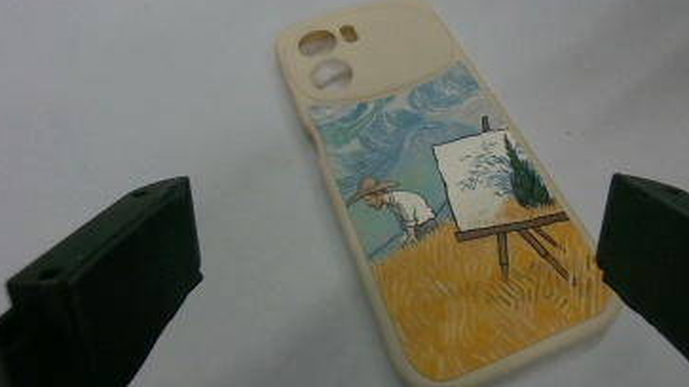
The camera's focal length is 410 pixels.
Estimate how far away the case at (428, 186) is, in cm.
16.5
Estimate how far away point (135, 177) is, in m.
0.166
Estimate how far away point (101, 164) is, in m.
0.169
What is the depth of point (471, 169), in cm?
15.9
